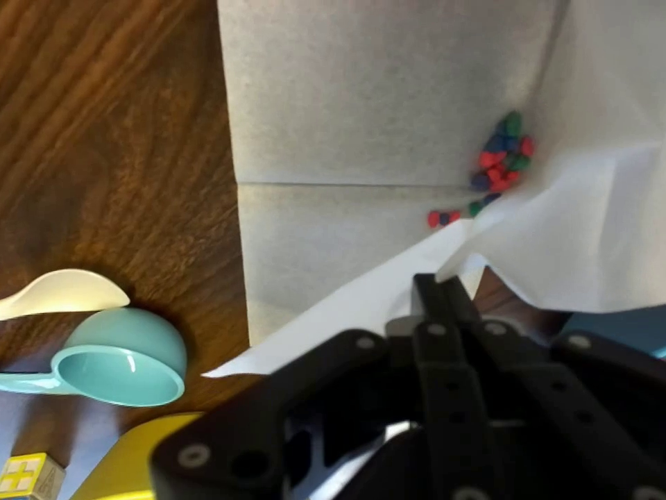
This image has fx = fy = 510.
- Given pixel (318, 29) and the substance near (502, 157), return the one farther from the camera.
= substance near (502, 157)
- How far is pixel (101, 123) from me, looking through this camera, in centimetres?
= 19.7
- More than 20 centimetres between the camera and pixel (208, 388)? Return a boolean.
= True
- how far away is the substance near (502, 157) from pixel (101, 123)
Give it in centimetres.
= 16.1
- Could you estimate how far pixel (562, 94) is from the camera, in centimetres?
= 18.7
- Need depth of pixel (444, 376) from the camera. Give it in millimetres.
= 99
